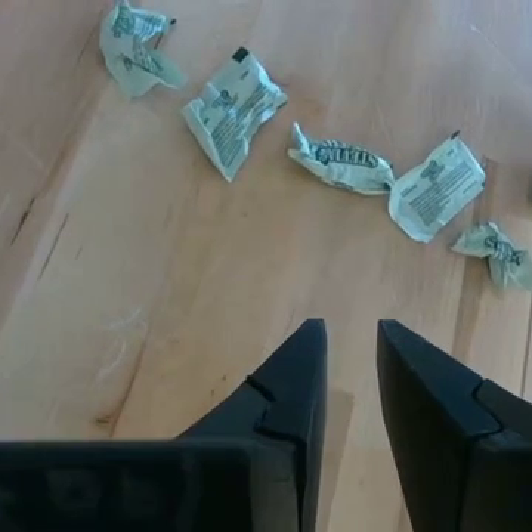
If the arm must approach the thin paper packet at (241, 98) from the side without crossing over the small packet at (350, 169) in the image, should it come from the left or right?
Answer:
left
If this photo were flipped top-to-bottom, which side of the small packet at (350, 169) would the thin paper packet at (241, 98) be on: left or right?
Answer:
left
